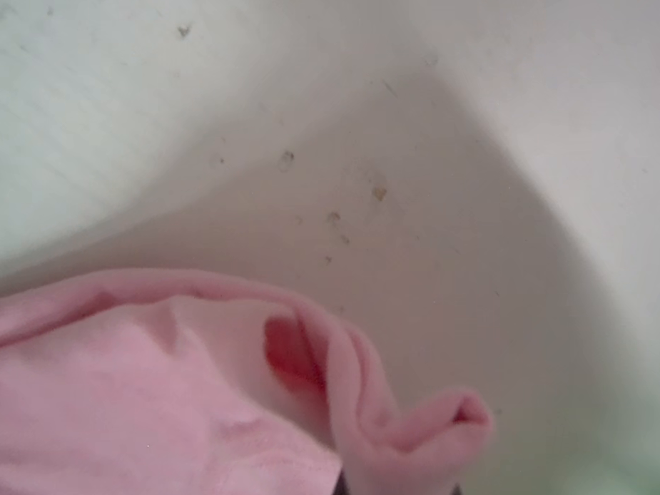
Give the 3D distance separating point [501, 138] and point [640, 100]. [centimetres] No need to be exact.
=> 4 centimetres.
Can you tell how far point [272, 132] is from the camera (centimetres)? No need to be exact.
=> 12 centimetres.
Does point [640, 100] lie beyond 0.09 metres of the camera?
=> Yes.
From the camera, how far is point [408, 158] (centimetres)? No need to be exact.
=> 13 centimetres.
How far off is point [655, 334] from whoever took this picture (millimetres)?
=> 173 millimetres.
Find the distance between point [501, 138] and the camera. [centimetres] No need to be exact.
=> 12 centimetres.
